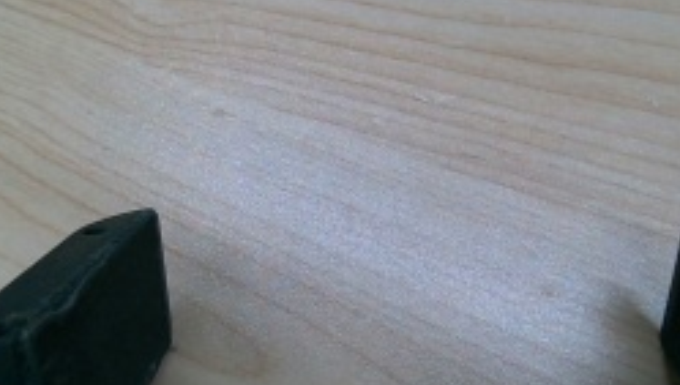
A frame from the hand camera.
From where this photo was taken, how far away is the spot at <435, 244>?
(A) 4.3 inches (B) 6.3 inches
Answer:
A
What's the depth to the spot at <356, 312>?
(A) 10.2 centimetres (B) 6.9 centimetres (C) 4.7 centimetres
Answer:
A
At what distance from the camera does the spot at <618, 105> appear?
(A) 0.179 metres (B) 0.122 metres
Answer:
B
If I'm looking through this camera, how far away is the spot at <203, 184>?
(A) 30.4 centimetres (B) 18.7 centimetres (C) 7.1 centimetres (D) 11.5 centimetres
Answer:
D
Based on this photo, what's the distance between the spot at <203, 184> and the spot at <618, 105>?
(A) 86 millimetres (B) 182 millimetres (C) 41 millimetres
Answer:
A
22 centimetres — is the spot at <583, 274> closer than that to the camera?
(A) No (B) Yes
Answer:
B
